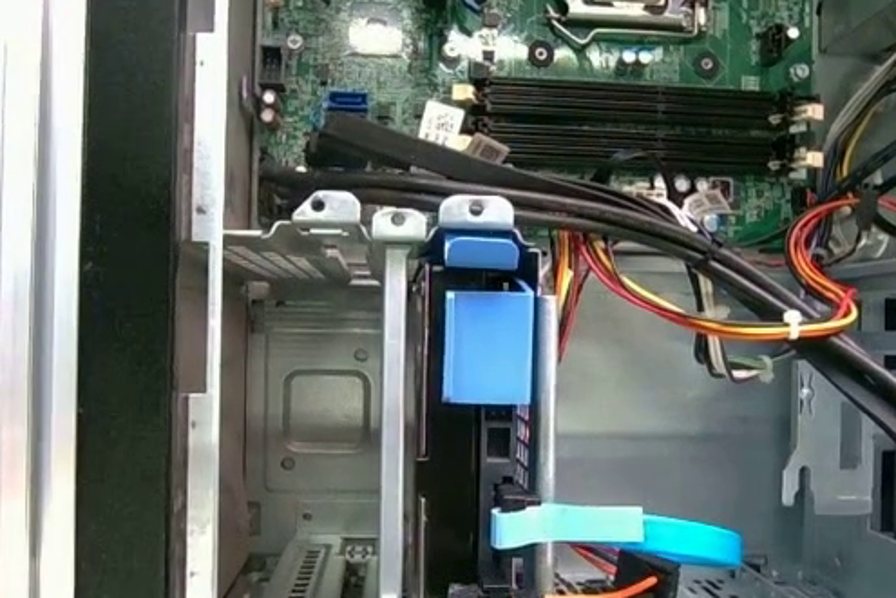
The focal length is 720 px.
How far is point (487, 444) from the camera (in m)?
0.17
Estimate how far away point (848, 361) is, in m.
0.23
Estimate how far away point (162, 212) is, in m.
0.14
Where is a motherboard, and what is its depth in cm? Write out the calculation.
Position in the image: (585, 31)
Edge pixels: (257, 66), (811, 66)
Size in the image = 811 − 257 = 554 px
Physical size ≈ 24.3 cm
Depth = focal length × physical size ÷ size in the image = 720 × 24.3 ÷ 554 = 31.6 cm
